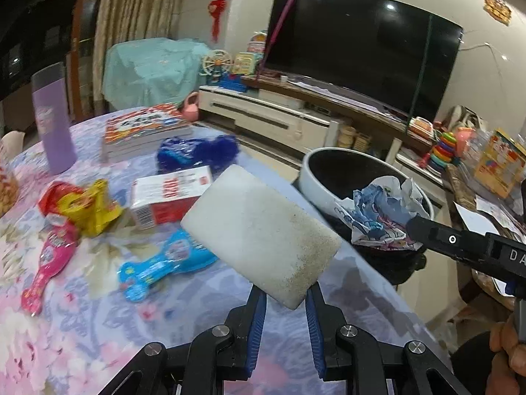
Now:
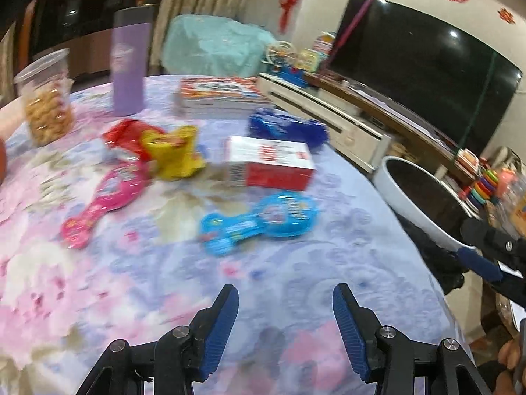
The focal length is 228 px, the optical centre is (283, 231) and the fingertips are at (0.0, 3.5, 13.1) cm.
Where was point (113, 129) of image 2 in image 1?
[43, 197]
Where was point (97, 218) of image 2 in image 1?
[44, 286]
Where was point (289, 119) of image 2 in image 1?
[195, 142]
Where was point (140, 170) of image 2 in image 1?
[68, 233]
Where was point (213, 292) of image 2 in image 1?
[136, 336]
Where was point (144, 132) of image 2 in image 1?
[63, 198]
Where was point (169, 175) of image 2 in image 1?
[90, 232]
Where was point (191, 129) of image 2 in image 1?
[99, 185]
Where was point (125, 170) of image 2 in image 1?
[56, 236]
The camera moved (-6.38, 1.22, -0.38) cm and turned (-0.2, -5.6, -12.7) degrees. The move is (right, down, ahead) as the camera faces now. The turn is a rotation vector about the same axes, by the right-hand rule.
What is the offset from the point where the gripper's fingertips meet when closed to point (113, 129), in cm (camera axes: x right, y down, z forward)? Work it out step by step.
In image 1: (43, 197)
Lens distortion: too large to triangulate
Depth by eye ~ 18.1 cm
Right of the camera ~ -18.8 cm
Down from the camera ~ -11.4 cm
From the fingertips = (right, down, depth) - fingertips = (-18.8, -11.4, 18.1) - (0.0, 3.5, 13.1) = (-18.8, -14.9, 5.0) cm
Between the fingers? no
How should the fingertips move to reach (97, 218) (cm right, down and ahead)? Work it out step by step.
In image 1: (44, 286)
Lens distortion: too large to triangulate
Depth by eye ~ 14.2 cm
Right of the camera ~ -15.4 cm
Down from the camera ~ -1.1 cm
From the fingertips = (right, down, depth) - fingertips = (-15.4, -1.1, 14.2) - (0.0, 3.5, 13.1) = (-15.4, -4.6, 1.1) cm
Between the fingers? no
